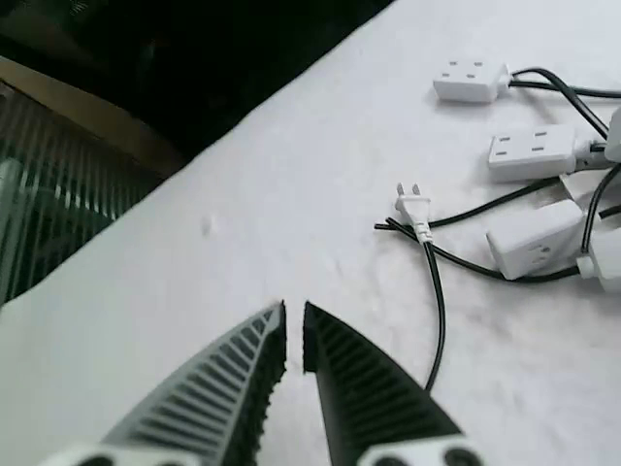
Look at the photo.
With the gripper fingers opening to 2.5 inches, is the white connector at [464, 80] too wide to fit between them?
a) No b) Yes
a)
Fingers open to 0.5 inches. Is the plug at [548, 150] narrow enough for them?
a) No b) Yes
a)
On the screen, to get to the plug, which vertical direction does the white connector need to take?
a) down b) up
a)
